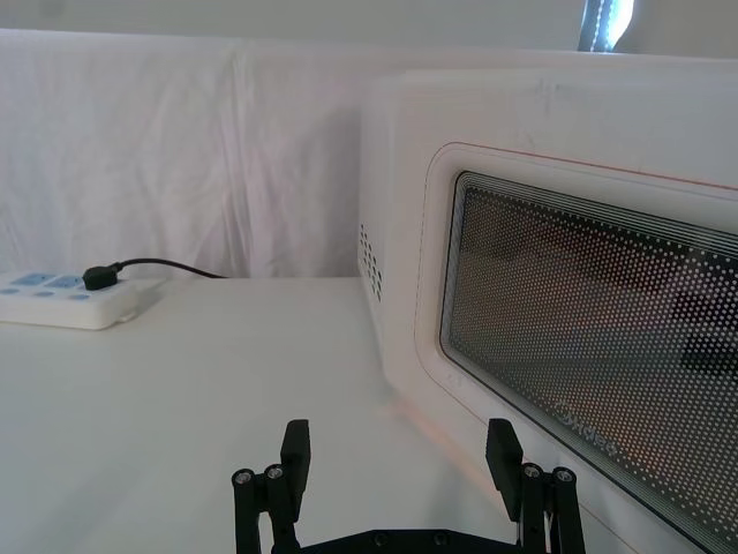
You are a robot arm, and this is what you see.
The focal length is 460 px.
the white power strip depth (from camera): 18.6 inches.
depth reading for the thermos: Not visible.
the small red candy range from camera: No small red candy in view.
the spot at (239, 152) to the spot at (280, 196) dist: 3.2 inches.
